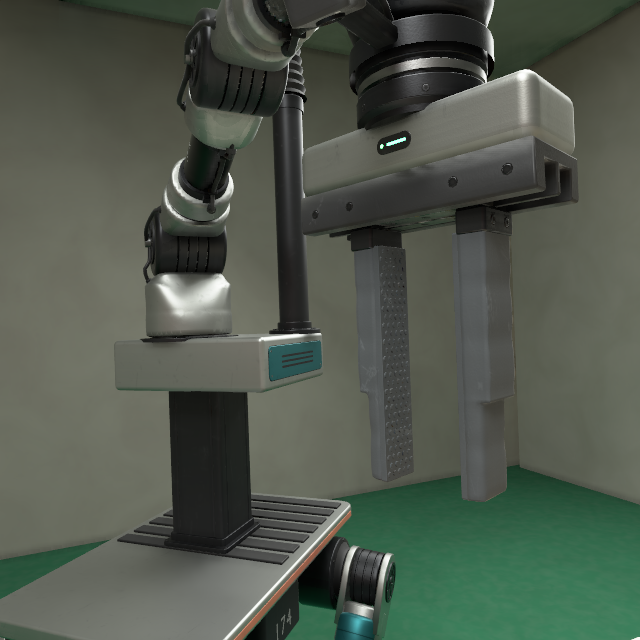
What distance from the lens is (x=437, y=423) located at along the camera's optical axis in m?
3.33

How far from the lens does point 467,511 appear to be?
9.030 ft

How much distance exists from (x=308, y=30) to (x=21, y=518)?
2.64 meters

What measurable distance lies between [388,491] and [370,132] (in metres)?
3.09

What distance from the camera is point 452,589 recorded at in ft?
6.46

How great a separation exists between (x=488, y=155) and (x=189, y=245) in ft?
2.21

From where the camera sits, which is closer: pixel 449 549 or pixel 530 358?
pixel 449 549

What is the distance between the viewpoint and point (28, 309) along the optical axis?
243.2 centimetres

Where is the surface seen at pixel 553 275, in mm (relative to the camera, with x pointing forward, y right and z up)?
(3221, 1405, 268)

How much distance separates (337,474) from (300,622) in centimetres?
127.2

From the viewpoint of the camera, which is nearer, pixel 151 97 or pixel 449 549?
pixel 449 549

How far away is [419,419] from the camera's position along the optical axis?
327.2 centimetres

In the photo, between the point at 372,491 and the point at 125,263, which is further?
the point at 372,491

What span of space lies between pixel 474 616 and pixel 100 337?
77.22 inches

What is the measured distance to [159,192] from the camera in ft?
8.78

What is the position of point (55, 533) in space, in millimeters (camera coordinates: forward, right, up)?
(2459, -1215, -981)

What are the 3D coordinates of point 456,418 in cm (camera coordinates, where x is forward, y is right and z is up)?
(338.4, 86.3, -62.3)

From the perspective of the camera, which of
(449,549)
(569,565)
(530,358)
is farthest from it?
(530,358)

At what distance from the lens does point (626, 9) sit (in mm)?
2744

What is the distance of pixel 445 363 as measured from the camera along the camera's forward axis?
3.36 m

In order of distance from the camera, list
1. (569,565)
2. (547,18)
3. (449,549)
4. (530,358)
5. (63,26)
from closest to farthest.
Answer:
(569,565)
(449,549)
(63,26)
(547,18)
(530,358)

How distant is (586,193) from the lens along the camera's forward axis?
299.4cm

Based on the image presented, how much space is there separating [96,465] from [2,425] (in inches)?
17.48
